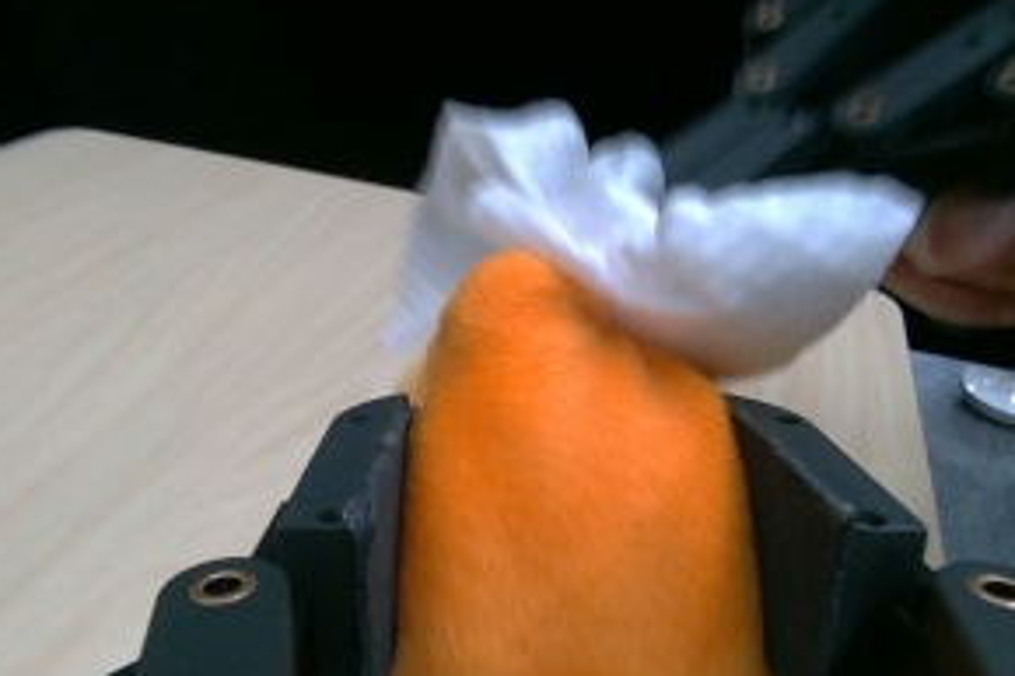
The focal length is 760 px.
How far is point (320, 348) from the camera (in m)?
0.353
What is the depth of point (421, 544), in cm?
8.9
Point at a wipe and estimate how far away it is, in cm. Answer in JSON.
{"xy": [729, 271], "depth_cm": 10.6}
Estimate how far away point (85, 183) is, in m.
0.486
